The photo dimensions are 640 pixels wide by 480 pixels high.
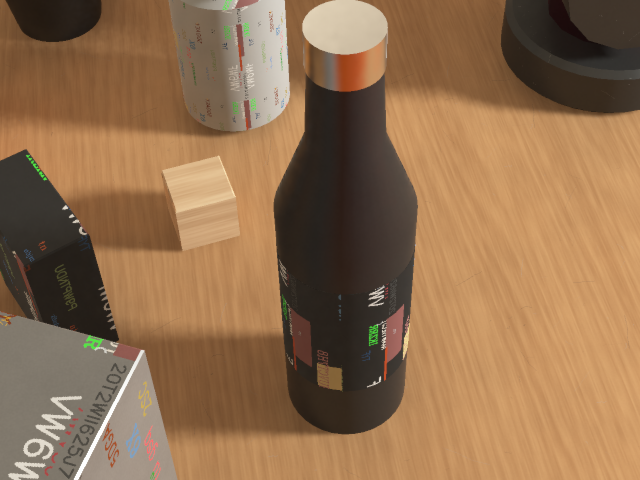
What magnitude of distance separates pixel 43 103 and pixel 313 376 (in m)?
0.300

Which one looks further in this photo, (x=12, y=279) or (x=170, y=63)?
(x=170, y=63)

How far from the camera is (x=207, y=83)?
0.643 m

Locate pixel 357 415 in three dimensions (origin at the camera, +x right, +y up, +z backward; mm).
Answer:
(18, -85, -526)

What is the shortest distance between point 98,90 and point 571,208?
1.013ft

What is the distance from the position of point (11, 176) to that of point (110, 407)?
0.749ft

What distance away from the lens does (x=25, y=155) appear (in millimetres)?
544

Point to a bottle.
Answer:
(345, 231)

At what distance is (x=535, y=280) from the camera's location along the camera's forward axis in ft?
1.962

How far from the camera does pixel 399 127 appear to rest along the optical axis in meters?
0.677

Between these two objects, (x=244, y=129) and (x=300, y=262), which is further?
(x=244, y=129)

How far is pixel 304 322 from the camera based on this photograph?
477 millimetres

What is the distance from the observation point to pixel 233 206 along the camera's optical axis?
23.70 inches

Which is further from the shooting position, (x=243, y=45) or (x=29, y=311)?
(x=243, y=45)

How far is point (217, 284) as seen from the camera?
601 millimetres

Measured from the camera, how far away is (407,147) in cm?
66.6

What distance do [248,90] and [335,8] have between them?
26.3 cm

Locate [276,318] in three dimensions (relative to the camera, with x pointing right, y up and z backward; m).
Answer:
(-0.023, -0.042, -0.585)
